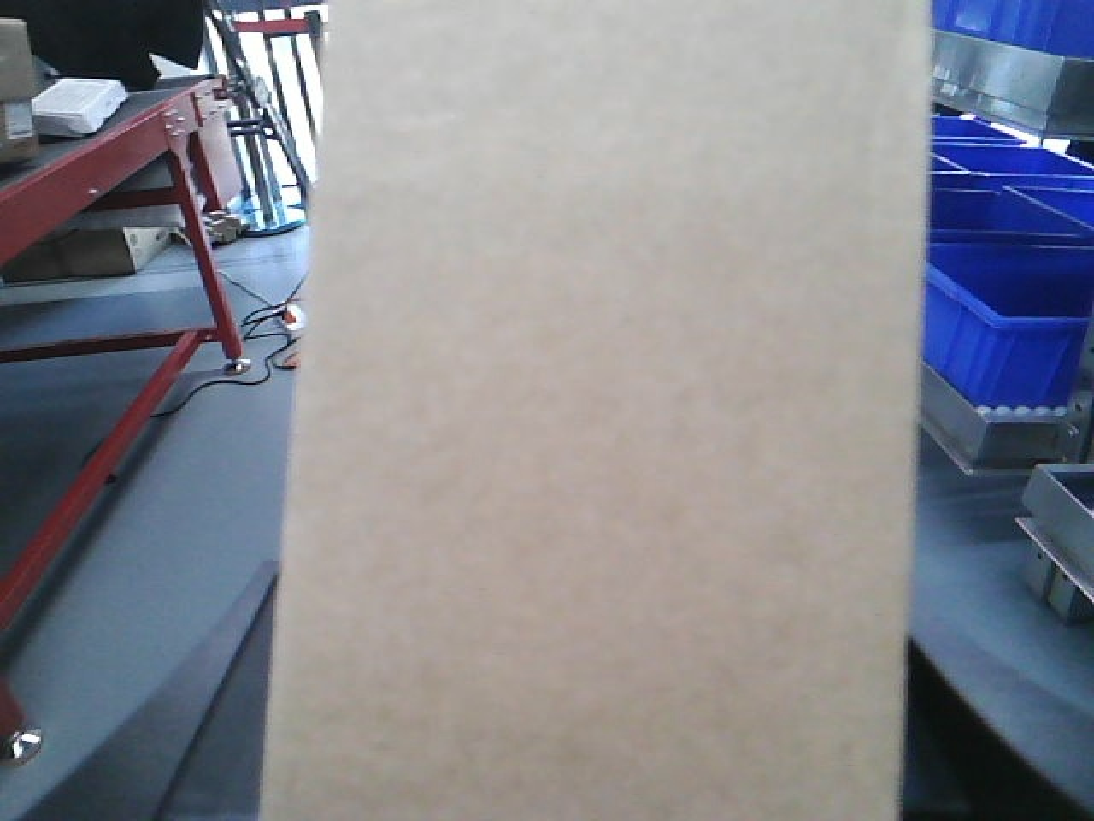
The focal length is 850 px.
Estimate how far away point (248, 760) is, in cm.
7.9
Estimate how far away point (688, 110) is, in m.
0.07
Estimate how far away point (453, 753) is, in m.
0.07
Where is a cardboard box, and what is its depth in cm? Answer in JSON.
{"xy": [600, 428], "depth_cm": 7.3}
